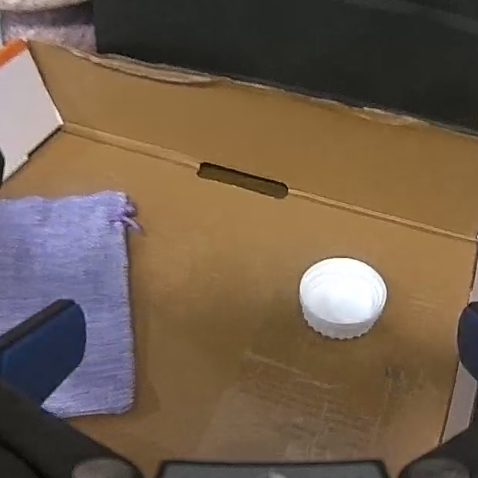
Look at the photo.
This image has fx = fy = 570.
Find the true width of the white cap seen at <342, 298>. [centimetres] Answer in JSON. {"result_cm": 4.2}
